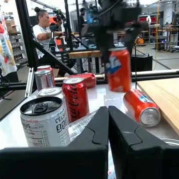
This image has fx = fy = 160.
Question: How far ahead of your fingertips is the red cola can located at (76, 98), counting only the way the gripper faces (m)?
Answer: 0.275m more.

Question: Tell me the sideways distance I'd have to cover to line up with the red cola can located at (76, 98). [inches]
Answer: 2.0in to the left, more or less.

